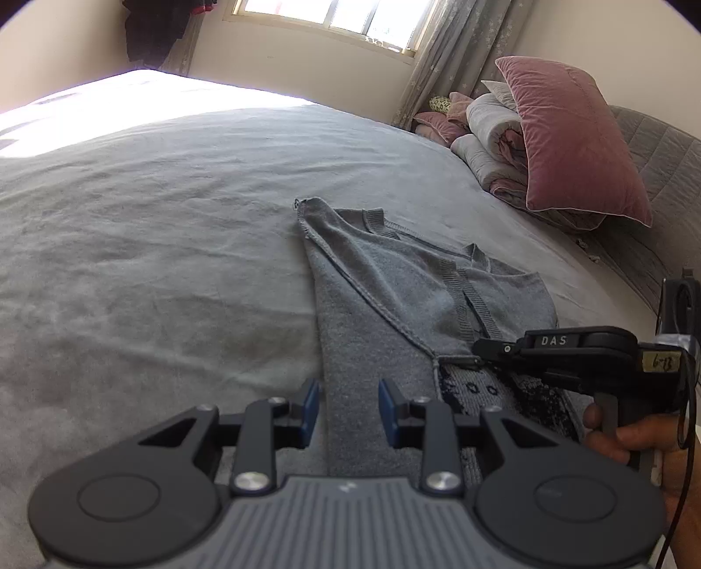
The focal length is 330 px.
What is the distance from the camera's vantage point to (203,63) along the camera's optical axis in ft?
5.590

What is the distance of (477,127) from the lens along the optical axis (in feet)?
3.095

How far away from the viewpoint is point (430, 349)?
0.761 ft

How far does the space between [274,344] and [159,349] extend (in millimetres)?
74

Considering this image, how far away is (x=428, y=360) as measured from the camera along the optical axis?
0.223m

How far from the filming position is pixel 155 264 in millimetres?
220

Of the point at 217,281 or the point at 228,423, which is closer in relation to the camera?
the point at 228,423

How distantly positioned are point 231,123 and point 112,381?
2.054ft

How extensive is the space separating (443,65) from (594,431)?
7.794 feet

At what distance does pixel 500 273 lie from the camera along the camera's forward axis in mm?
412

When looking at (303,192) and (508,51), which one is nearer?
(303,192)

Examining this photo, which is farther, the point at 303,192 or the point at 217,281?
the point at 303,192

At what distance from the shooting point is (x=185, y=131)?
46.6 cm

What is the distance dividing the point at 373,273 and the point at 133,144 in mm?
423

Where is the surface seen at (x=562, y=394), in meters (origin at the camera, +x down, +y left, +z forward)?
(0.080, -0.201, 0.250)

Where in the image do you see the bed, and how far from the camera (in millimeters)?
(154, 228), 252 millimeters

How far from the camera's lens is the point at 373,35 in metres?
1.799

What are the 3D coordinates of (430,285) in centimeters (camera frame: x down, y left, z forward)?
(-2.3, -8.2, 31.5)
